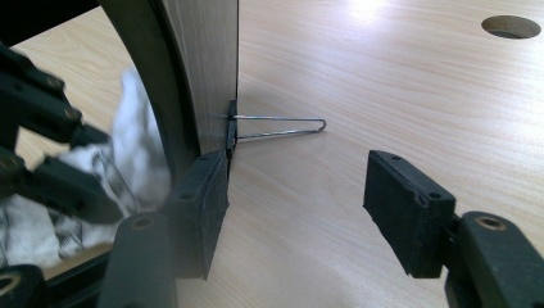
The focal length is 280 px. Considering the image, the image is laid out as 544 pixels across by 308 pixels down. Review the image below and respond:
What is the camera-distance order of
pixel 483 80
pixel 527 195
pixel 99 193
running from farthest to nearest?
pixel 483 80 → pixel 527 195 → pixel 99 193

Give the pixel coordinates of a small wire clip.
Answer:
[276, 127]

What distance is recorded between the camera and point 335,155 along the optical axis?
0.208 metres

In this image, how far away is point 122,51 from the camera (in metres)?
0.347

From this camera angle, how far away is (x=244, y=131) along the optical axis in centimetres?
23.3

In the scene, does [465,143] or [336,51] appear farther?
[336,51]

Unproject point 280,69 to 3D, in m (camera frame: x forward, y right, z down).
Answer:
(0.283, 0.009, -0.085)

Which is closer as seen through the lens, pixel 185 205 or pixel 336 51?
pixel 185 205

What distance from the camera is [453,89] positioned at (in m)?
0.238

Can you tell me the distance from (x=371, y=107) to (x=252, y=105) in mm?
104

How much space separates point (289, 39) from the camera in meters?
0.319

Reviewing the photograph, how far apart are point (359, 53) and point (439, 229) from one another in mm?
251

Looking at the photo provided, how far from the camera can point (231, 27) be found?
197 millimetres

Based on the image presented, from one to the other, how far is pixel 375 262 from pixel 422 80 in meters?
0.176

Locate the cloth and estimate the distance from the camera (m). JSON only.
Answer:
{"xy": [127, 159], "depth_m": 0.122}

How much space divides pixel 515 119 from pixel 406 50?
11.6cm

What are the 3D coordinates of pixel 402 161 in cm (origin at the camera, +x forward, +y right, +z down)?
(9.3, 4.4, 0.2)

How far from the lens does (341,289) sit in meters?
0.149

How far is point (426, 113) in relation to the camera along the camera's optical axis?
0.224 meters
